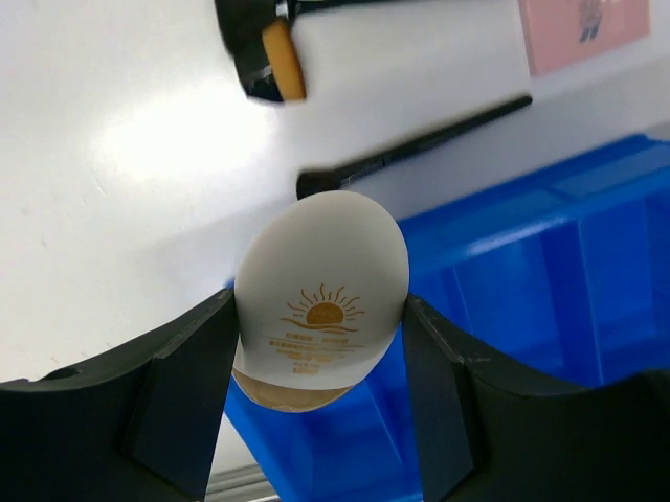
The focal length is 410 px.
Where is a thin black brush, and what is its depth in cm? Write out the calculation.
Location: (420, 144)
Opposite edges: (296, 188), (515, 111)
Span in pixels = sqrt((515 - 296)**2 + (188 - 111)**2) = 232 px
Real span ~ 16.1 cm
Depth = focal length * real span / span in pixels = 410 * 16.1 / 232 = 28.5 cm
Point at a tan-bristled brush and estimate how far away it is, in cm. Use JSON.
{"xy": [273, 54], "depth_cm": 24.6}
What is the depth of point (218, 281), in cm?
32.9
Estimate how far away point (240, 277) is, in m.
0.136
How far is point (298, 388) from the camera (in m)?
0.150
